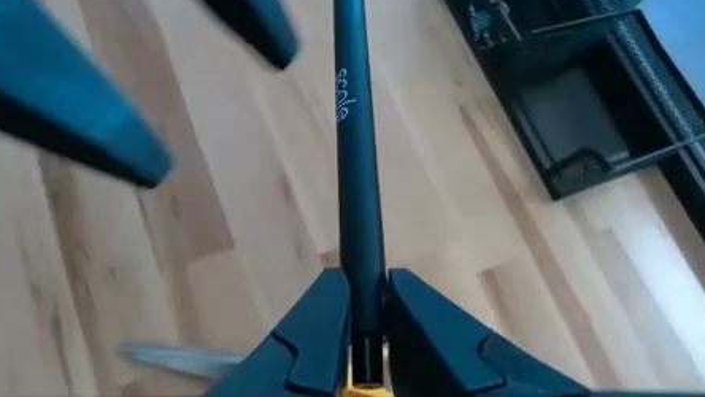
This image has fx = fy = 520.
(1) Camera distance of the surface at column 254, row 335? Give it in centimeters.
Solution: 27.2cm
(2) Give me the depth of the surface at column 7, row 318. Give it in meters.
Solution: 0.241m
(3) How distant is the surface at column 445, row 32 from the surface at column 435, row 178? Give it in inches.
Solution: 4.8in
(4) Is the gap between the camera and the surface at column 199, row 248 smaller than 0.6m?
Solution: Yep
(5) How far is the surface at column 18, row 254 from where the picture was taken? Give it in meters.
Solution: 0.253m
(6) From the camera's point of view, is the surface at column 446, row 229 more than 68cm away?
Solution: Nope
